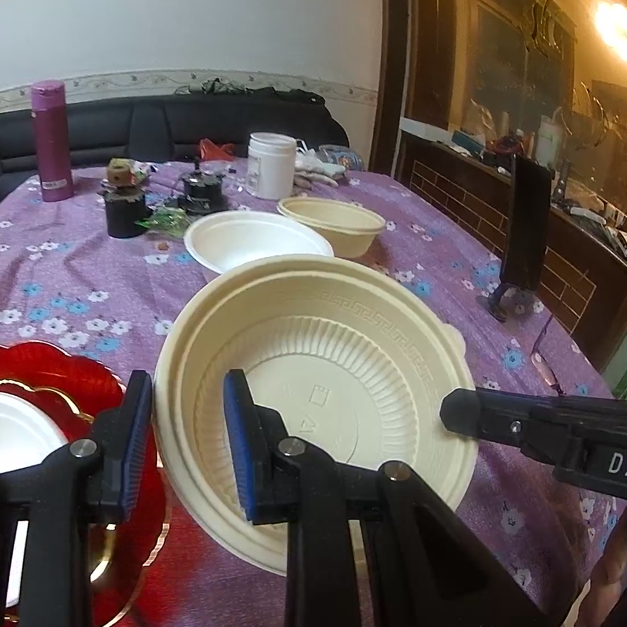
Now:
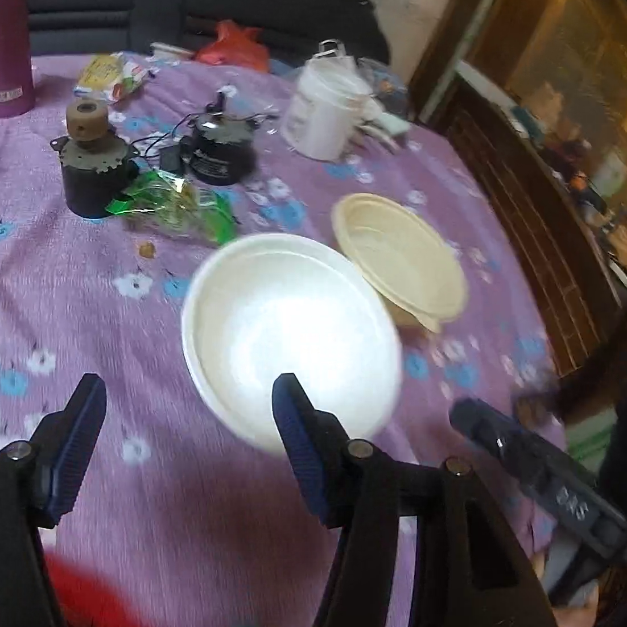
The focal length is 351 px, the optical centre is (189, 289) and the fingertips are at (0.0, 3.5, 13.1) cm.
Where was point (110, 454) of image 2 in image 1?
[146, 332]
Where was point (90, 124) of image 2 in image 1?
[122, 175]
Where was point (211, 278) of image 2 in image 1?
[199, 231]
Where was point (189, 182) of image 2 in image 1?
[186, 214]
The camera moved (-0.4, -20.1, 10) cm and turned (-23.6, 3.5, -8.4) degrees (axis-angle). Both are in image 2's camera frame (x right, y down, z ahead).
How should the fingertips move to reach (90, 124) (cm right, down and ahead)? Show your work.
Same point in image 1: (122, 175)
Lens distortion: significant, but it mostly cancels in the depth
Corrected for the turn = (122, 175) rotated by (23.6, -3.5, 8.4) degrees = (112, -40)
Disparity in y = -40 - 124 = -164 px
Pixels from centre = -40 - 289 = -329 px
Depth = (focal length × move down - pixels from centre × move ahead) / disparity = (351 × (-20.1) - (-329) × 10) / (-164) = (-7055.1 - (-3290)) / (-164) = -3765.1 / (-164) = 23.0 cm
Right of the camera ≈ -7.3 cm
Down from the camera ≈ -12.1 cm
Offset = (right, down, depth) - fingertips = (-7.3, -12.1, 23.0) - (0.0, 3.5, 13.1) = (-7.3, -15.6, 9.9) cm
Between the fingers? no
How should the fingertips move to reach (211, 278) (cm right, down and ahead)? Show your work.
Same point in image 1: (199, 231)
Lens distortion: small
Corrected for the turn = (199, 231) rotated by (23.6, -3.5, 8.4) degrees = (199, 63)
Disparity in y = 63 - 278 = -215 px
Pixels from centre = 63 - 289 = -226 px
Depth = (focal length × move down - pixels from centre × move ahead) / disparity = (351 × (-20.1) - (-226) × 10) / (-215) = (-7055.1 - (-2260)) / (-215) = -4795.1 / (-215) = 22.3 cm
Right of the camera = (x - centre x) × depth / focal length = (211 - 189) × 22.3 / 351 = 1.4 cm
Down from the camera = (y - centre y) × depth / focal length = (278 - 289) × 22.3 / 351 = -0.7 cm
Offset = (right, down, depth) - fingertips = (1.4, -0.7, 22.3) - (0.0, 3.5, 13.1) = (1.4, -4.2, 9.2) cm
Between the fingers? no
